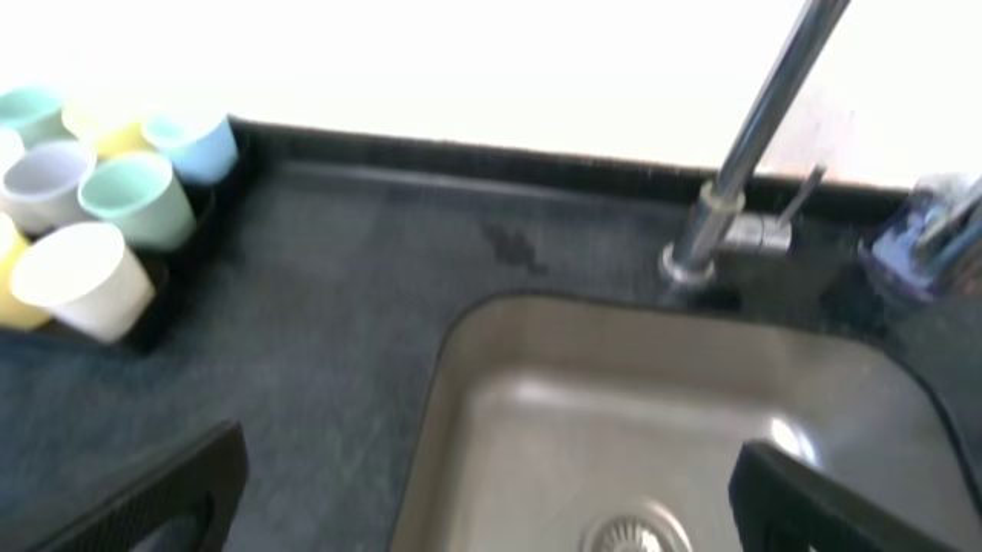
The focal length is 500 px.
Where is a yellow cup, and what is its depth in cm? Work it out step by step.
Position in the image: (103, 120)
Endpoints: (70, 133), (141, 119)
Apparent size = √((141 − 70)² + (133 − 119)²) = 72 px
Physical size ≈ 6.5 cm
Depth = focal length × physical size ÷ apparent size = 500 × 6.5 ÷ 72 = 45.1 cm
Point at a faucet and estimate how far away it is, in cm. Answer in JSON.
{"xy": [686, 269], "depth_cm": 48.8}
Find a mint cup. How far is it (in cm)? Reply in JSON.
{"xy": [131, 193], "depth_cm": 45.0}
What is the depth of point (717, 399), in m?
0.463
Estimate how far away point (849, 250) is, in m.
0.502
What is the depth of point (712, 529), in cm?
37.4
